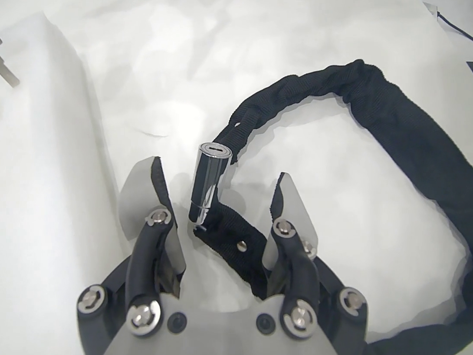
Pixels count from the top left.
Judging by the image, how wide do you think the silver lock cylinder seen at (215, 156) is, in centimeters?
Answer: about 1.7 centimeters
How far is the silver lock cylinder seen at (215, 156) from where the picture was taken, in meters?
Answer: about 0.110 meters
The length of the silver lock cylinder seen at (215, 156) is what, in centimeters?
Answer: about 4.9 centimeters
